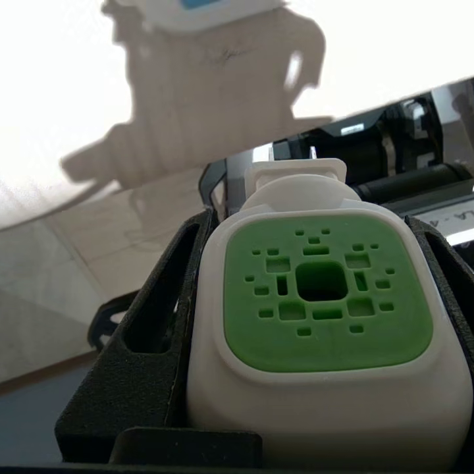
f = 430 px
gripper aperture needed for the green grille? 0.036 m
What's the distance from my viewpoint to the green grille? 0.075 m
